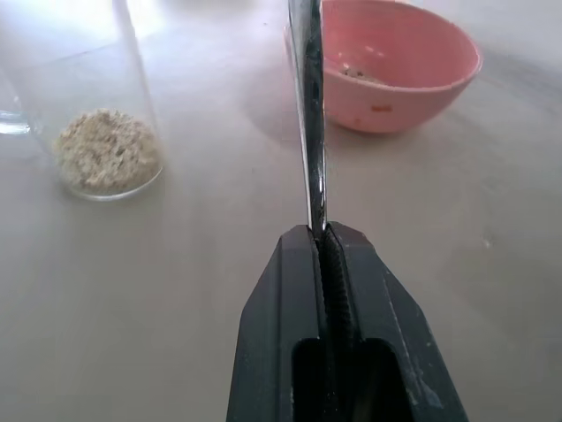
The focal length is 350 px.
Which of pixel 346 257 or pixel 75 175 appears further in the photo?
pixel 75 175

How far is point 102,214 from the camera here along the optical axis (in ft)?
0.667

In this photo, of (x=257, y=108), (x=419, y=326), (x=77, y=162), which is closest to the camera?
(x=419, y=326)

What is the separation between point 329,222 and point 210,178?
0.150 meters

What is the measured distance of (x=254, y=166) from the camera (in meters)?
0.237

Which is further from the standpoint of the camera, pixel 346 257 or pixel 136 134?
pixel 136 134

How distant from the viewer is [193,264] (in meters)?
0.184

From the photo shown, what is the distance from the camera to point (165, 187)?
0.220 metres

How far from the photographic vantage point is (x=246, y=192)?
22.0 centimetres

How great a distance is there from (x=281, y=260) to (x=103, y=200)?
17.0cm

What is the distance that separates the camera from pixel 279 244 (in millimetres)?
82

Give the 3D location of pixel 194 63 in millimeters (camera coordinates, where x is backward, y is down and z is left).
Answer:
(-317, -135, 78)

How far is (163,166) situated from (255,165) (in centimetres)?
6.2

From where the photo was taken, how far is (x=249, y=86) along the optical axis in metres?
0.301

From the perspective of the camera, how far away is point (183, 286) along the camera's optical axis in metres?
0.175

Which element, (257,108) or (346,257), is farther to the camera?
(257,108)

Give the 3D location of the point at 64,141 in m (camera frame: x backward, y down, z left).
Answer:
(-0.206, -0.041, 0.129)

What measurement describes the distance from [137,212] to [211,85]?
0.145 m

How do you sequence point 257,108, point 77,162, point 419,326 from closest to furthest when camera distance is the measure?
point 419,326, point 77,162, point 257,108

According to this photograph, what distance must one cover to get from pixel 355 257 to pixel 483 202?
0.192 meters

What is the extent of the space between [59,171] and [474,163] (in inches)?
11.14

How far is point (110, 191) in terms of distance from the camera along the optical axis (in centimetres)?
20.8

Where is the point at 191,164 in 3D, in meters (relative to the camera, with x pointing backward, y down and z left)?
(-0.236, -0.031, 0.060)
